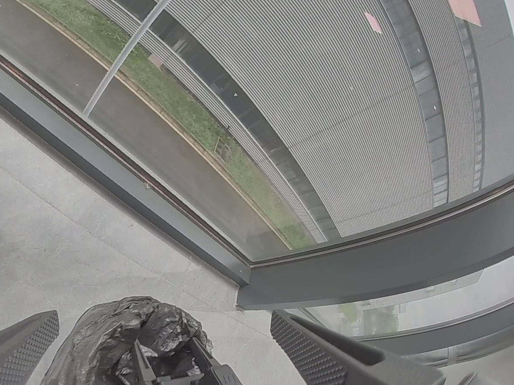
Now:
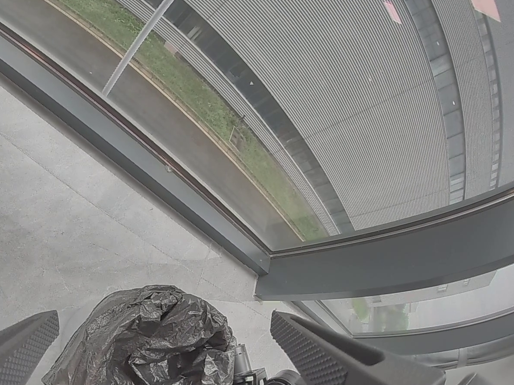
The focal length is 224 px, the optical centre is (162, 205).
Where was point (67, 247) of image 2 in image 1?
[49, 264]
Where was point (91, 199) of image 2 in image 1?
[72, 217]
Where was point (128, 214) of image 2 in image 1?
[108, 230]
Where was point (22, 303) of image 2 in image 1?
[7, 317]
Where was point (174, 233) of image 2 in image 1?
[154, 248]
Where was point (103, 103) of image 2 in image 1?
[83, 123]
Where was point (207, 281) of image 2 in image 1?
[188, 293]
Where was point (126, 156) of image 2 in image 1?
[106, 174]
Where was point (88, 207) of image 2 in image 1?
[70, 225]
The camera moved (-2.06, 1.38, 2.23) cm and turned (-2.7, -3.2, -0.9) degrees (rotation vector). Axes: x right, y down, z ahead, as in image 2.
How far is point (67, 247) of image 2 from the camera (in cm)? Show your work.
Match in image 1: (49, 264)
Lens distortion: too large to triangulate
Estimated depth ≈ 42.2 cm
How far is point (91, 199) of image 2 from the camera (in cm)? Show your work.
Match in image 1: (72, 217)
Lens distortion: small
With the camera's turn undone = (72, 217) rotated by (2.7, 3.2, 0.9) degrees = (86, 205)
Parallax in y = 205 − 199 = 6 px, too small to triangulate
Estimated depth ≈ 47.9 cm
